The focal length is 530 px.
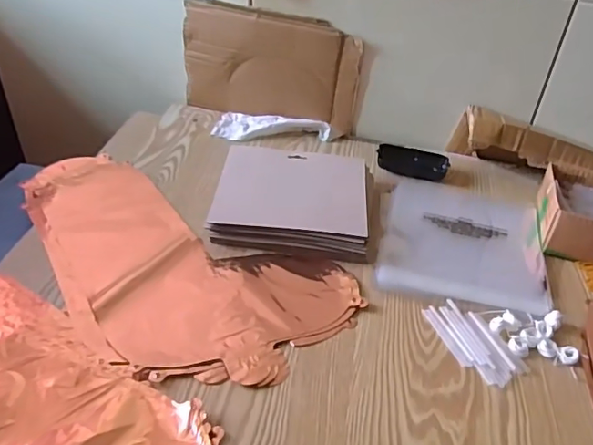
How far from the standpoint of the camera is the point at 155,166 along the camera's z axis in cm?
78.8

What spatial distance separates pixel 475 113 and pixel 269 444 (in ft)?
1.897

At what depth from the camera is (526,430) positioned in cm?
48.9

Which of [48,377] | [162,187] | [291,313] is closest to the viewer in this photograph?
[48,377]

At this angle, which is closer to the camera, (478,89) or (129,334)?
(129,334)

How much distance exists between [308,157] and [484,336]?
343mm

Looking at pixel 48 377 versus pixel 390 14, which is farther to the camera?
pixel 390 14

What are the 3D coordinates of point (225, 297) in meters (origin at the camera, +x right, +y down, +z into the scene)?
(-0.076, 0.082, 0.597)

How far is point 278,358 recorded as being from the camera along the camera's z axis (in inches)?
21.18

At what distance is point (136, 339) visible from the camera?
552 millimetres

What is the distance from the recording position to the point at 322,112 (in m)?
0.867

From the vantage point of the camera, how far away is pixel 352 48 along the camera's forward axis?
79.6cm

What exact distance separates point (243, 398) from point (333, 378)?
89 mm

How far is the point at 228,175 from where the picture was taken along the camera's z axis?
70.2cm

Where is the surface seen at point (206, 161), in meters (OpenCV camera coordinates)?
(-0.132, -0.092, 0.801)

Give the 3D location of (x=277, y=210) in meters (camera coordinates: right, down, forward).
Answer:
(-0.022, -0.016, 0.668)

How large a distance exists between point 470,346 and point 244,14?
0.578m

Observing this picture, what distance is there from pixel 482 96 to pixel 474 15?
13.2cm

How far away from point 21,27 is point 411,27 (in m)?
0.685

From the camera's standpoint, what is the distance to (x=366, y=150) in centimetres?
84.8

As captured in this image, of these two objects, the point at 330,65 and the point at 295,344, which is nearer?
the point at 295,344

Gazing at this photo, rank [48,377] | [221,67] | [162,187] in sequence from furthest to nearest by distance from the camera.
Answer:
[221,67] → [162,187] → [48,377]

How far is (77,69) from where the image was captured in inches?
40.42
